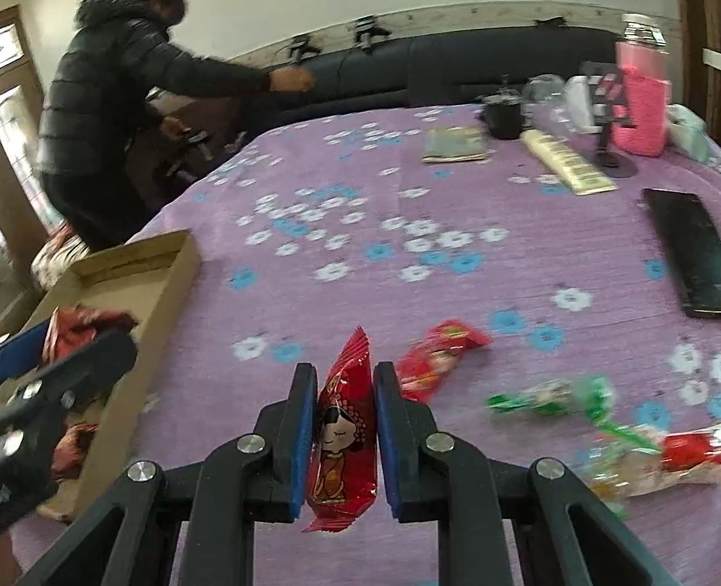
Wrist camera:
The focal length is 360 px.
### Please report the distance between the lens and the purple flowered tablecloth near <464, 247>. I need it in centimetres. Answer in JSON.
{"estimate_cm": 28.4}

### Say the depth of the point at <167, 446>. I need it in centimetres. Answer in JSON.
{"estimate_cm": 19.7}

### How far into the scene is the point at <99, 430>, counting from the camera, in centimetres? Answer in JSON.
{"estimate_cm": 16.8}

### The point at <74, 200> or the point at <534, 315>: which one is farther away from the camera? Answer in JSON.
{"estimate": "point at <74, 200>"}

